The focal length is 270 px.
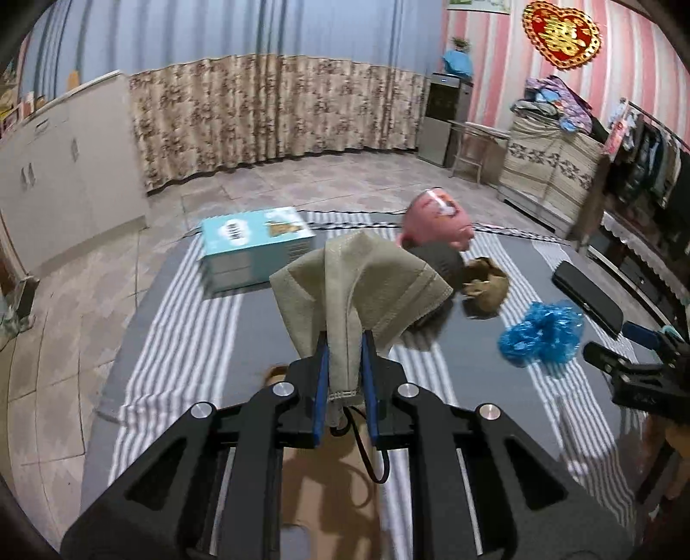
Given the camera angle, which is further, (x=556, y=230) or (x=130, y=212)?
(x=556, y=230)

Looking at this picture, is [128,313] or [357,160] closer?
[128,313]

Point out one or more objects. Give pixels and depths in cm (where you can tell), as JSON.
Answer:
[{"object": "beige cloth pouch", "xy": [358, 284], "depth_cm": 11.8}, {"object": "black cord", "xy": [366, 448]}]

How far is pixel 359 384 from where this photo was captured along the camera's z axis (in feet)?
0.33

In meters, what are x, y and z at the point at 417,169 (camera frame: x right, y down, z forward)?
(0.682, -0.986, 2.304)

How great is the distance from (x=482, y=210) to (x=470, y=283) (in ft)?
5.80

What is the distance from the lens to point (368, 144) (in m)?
2.50

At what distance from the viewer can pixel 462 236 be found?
28.2 cm

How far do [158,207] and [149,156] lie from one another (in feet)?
1.43

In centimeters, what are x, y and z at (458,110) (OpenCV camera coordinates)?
(114.4, -164.4, 213.9)

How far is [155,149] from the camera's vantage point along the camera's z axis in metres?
1.39

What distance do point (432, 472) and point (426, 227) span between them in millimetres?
278

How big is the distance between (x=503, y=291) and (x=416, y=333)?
0.11m

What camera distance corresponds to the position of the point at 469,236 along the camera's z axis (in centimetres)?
28.6

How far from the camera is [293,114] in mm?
1917

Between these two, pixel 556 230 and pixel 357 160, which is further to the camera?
pixel 357 160

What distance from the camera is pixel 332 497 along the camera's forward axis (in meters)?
0.12

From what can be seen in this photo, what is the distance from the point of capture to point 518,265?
331 mm
